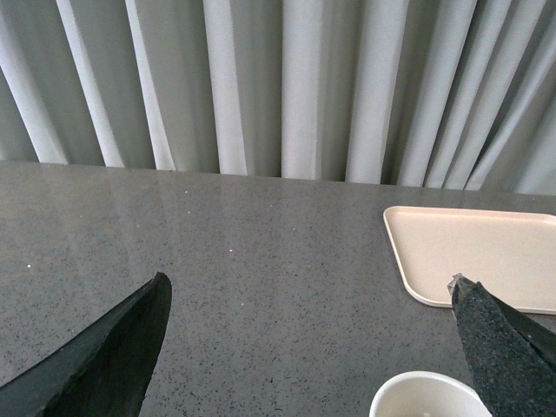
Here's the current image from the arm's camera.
closer one? the spot at pixel column 409, row 171 / the spot at pixel column 29, row 326 The spot at pixel column 29, row 326
closer one? the spot at pixel column 145, row 56 / the spot at pixel column 453, row 166 The spot at pixel column 145, row 56
closer one? the spot at pixel column 516, row 353 / the spot at pixel column 266, row 69 The spot at pixel column 516, row 353
Please give distance of the spot at pixel column 29, row 326 from the spot at pixel column 145, row 56. No need to be exact. 43cm
Any idea how far the spot at pixel column 409, row 171 is from the spot at pixel column 516, row 353? No need to be exact. 65cm
How far is the spot at pixel column 80, row 36 from where the picture was taken? No need to be exact. 57cm
